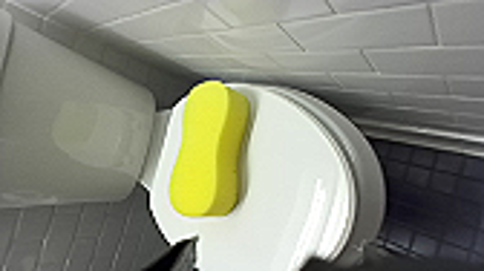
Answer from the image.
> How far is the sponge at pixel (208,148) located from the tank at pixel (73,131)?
35.6 cm.
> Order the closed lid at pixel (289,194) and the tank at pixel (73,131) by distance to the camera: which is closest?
The closed lid.
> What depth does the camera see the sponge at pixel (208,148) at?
42.4 cm.
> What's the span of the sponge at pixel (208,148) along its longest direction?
22.3 cm.
